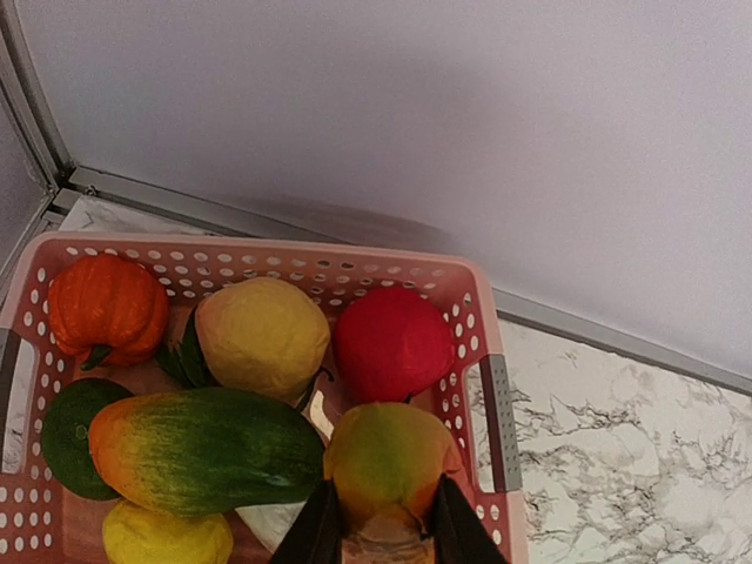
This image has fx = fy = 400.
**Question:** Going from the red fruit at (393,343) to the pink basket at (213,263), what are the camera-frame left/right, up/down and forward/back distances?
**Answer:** Left 10.9 cm, up 4.7 cm, back 0.0 cm

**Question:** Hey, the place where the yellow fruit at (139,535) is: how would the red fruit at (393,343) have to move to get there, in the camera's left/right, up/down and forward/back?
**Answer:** Left 12.5 cm, down 9.0 cm, back 8.2 cm

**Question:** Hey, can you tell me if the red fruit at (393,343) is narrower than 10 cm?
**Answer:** Yes

